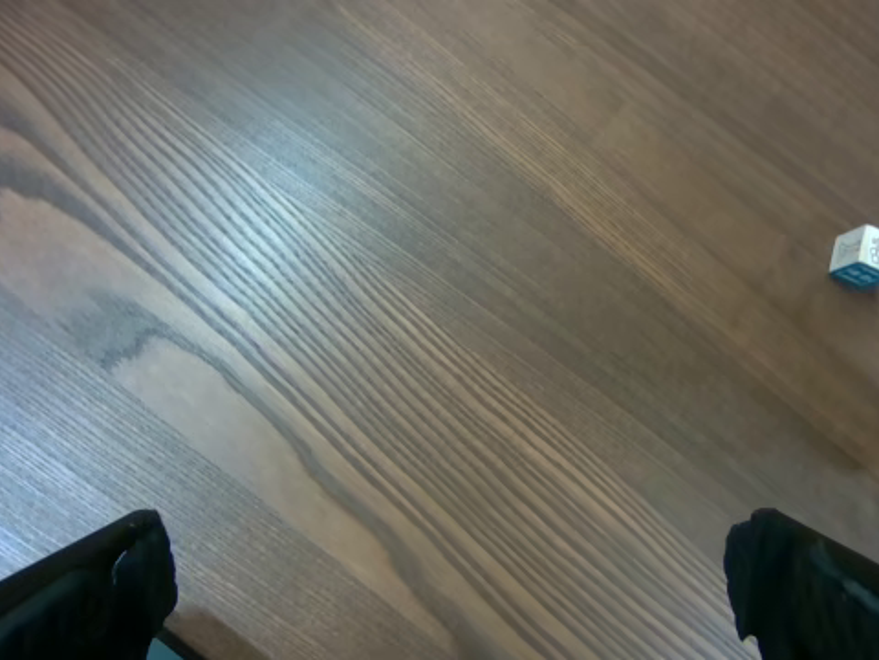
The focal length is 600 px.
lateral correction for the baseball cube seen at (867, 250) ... Right.
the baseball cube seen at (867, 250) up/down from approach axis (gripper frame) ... 0.059 m down.
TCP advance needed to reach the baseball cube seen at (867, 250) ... 0.329 m.
